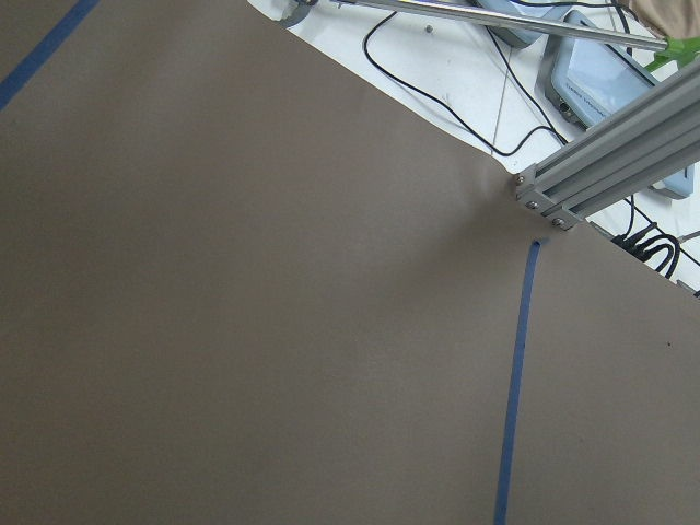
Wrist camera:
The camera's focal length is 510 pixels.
(1) Next: the surface at (37, 479) or the surface at (555, 221), which is closer to the camera?
Solution: The surface at (37, 479).
(2) What's farther from the viewpoint: the surface at (236, 380) or the surface at (525, 438)?
Solution: The surface at (525, 438).
(3) Tell me the distance from the camera to the surface at (385, 55). Measure in centimetres.
Solution: 62.2cm.
(4) Of the surface at (78, 445) and the surface at (599, 190), which is a longer way from the camera?
Solution: The surface at (599, 190).
(5) How far do you reckon the surface at (599, 190) is from the surface at (525, 438), in centimetres?
Solution: 21.4cm.
(6) Find the distance between the surface at (78, 445) and the surface at (37, 479). Measure in centimetres.
Solution: 2.2cm.
(7) Roughly how far is the surface at (236, 380) from the surface at (555, 221) in the actual scene, in centimetres?
Solution: 33.0cm.
